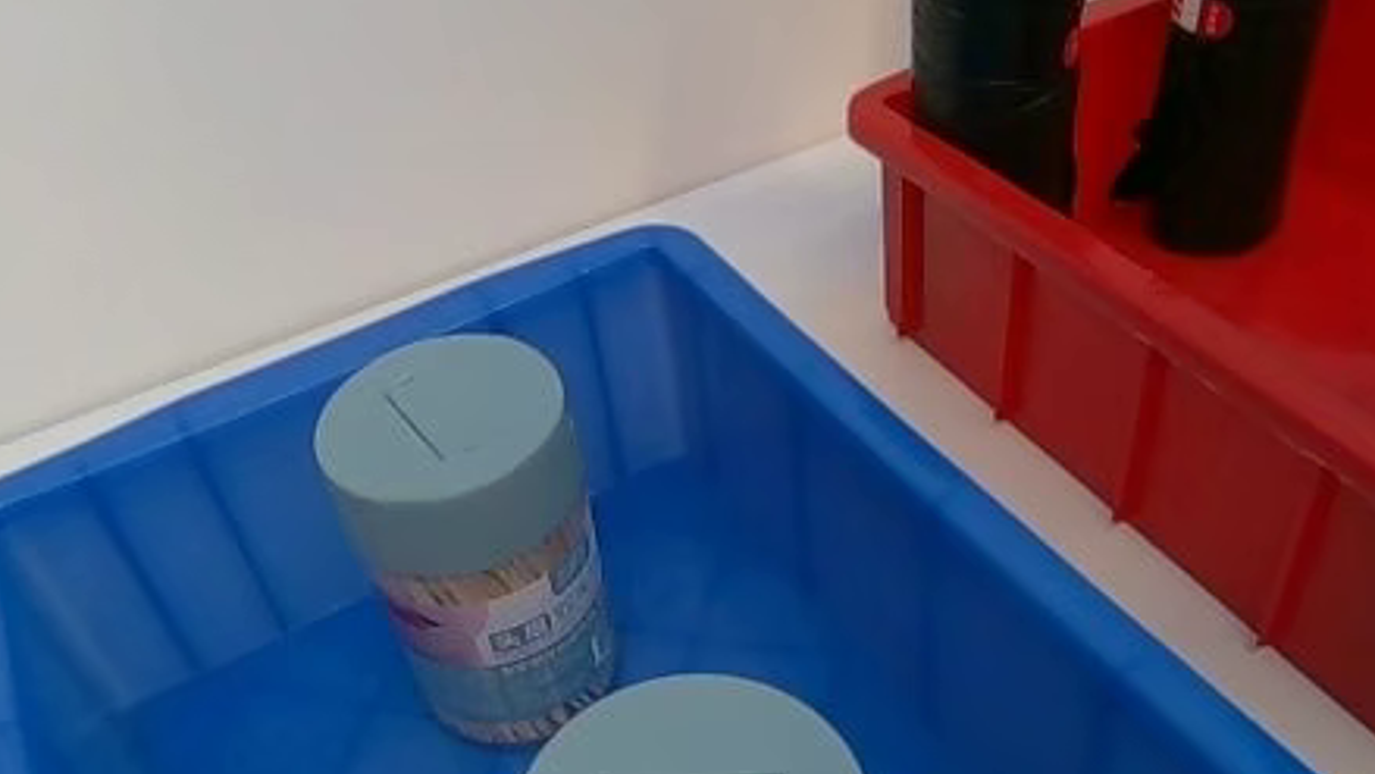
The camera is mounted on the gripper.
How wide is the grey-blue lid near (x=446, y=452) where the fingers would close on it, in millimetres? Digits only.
45
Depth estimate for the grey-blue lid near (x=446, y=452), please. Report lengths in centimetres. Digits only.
22.7
